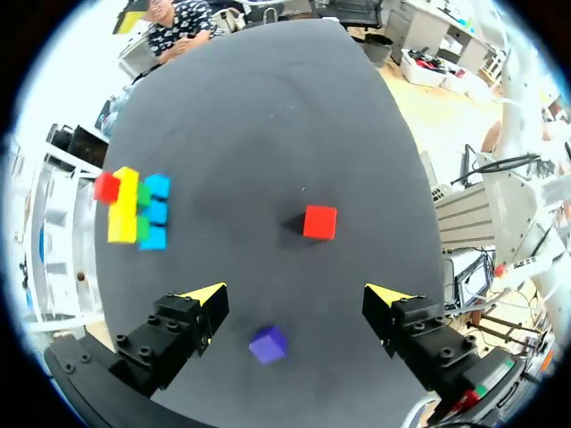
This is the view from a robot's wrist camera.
Moving the red cube seen at (319, 218) over to the green cube seen at (144, 191) requires a horizontal shift in the frame to the left.
Since the purple cube seen at (268, 345) won't move, the green cube seen at (144, 191) must go to the right in the image to meet it.
Toward the green cube seen at (144, 191), the purple cube seen at (268, 345) must move in the image in this vertical direction: up.
The way the red cube seen at (319, 218) must go, vertically in the frame, to land at the purple cube seen at (268, 345) is down.
